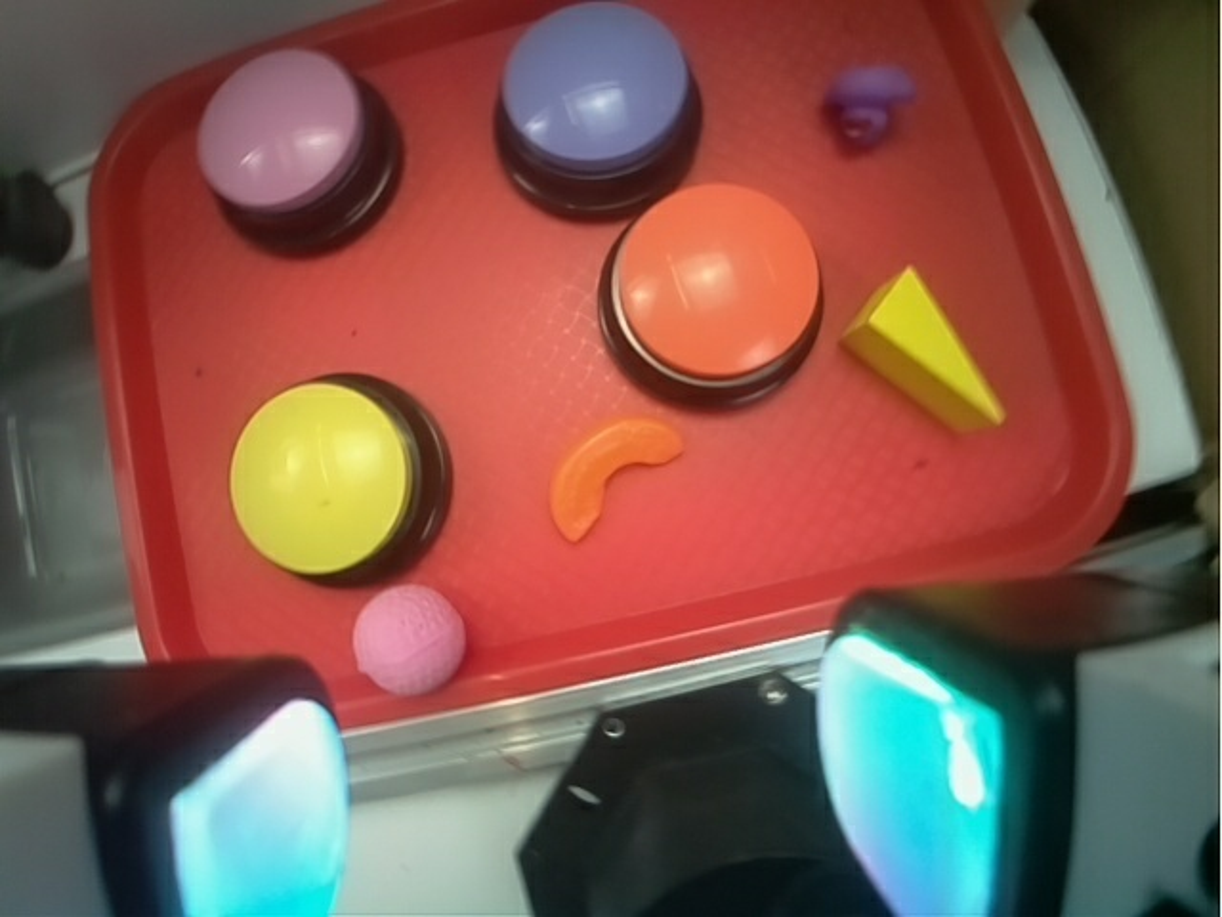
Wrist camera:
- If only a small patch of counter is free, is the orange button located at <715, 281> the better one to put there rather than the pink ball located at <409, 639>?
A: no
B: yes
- A
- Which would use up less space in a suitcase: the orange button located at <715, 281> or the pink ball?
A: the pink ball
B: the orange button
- A
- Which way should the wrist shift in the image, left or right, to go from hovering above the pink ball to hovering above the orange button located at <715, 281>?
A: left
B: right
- B
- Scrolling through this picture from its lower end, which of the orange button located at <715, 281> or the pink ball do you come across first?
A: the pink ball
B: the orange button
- A
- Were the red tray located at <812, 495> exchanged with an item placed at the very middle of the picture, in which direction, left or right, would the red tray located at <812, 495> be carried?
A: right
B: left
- B
